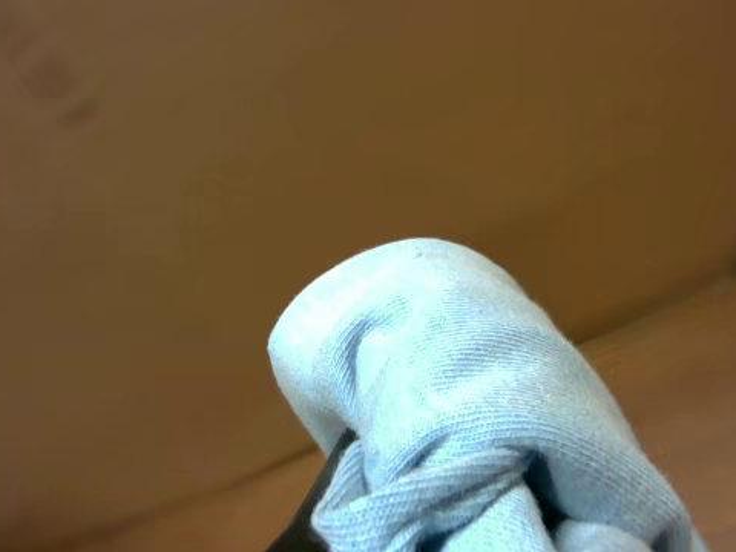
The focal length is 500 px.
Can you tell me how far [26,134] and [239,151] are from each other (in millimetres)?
132

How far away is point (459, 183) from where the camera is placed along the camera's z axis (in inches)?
17.37

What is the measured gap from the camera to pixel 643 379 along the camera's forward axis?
60.9cm

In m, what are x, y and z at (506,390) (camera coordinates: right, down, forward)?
(0.021, 0.017, 0.073)

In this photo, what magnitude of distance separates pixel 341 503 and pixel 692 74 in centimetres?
49.9

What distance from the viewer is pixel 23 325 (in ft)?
1.434

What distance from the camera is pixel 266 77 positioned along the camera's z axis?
33.8cm

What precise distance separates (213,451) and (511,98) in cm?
55.0

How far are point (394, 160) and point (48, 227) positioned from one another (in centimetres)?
26.6

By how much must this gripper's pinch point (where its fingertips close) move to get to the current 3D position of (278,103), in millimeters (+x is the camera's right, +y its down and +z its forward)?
(-68, -156, 257)

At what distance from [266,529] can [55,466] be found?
26.1cm

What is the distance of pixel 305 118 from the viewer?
14.38 inches

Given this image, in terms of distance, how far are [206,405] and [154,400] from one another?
0.057 m

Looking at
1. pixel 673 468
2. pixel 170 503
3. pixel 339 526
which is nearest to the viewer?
pixel 339 526

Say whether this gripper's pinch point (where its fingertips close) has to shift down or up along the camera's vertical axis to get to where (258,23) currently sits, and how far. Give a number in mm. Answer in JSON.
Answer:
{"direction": "up", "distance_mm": 192}

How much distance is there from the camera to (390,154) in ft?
1.322

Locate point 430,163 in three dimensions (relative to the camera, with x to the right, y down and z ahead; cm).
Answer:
(5.3, -9.5, 41.8)

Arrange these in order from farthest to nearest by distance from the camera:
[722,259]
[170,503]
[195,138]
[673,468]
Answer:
[170,503], [722,259], [673,468], [195,138]

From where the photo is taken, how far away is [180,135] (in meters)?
0.352

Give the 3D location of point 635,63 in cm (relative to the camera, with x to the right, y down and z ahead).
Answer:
(22.2, -17.6, 39.5)

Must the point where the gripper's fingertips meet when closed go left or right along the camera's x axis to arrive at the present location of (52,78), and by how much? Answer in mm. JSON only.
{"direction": "left", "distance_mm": 196}

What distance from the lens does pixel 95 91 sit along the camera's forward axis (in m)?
0.320

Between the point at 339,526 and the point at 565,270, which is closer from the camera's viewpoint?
the point at 339,526

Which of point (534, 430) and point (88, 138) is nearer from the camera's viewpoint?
point (534, 430)

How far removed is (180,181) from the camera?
0.377m

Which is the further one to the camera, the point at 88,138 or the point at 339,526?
the point at 88,138

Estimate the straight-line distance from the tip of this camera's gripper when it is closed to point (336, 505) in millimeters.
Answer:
33
